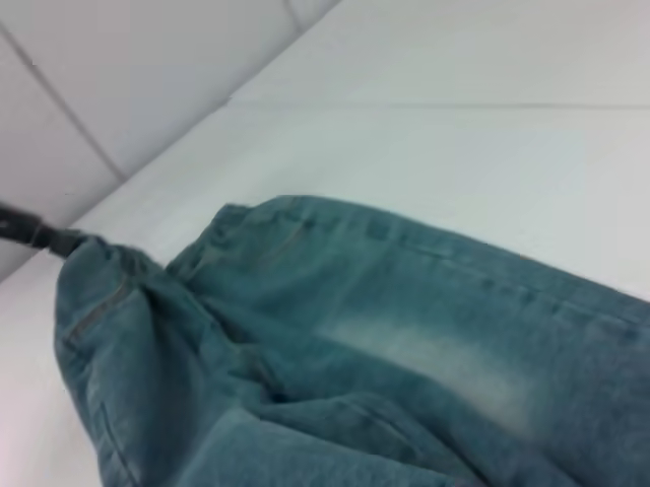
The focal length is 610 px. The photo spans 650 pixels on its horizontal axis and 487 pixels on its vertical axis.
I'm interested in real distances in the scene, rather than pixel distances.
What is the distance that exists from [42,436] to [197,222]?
10.21 inches

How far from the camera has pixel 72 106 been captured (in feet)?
2.591

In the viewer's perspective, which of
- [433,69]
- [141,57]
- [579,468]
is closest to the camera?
[579,468]

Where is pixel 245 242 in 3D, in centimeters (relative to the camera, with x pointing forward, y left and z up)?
(55.0, 7.7, 0.2)

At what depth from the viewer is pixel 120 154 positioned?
849 mm

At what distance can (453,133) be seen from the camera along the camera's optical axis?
1.762 ft

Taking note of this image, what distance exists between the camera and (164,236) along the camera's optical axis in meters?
0.676

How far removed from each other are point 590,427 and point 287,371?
0.593ft

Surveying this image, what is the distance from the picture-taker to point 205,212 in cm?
67.1

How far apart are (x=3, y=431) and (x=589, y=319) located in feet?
1.575

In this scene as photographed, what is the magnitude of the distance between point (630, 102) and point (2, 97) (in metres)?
0.674

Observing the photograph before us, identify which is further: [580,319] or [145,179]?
[145,179]

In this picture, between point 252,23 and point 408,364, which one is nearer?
point 408,364

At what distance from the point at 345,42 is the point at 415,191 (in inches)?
16.76

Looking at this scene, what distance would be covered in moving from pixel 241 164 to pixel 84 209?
0.266m

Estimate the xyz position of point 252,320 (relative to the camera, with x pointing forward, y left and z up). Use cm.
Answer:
(44.5, 5.7, -5.5)

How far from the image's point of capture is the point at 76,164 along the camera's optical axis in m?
0.819

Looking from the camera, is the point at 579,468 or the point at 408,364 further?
the point at 408,364

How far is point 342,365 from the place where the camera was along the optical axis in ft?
1.207

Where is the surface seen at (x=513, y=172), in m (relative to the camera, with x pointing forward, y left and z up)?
(0.452, -0.133, 0.053)

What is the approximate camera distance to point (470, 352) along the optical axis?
0.334m

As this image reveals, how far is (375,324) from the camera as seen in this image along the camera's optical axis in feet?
1.272

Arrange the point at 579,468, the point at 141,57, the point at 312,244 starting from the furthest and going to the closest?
the point at 141,57
the point at 312,244
the point at 579,468
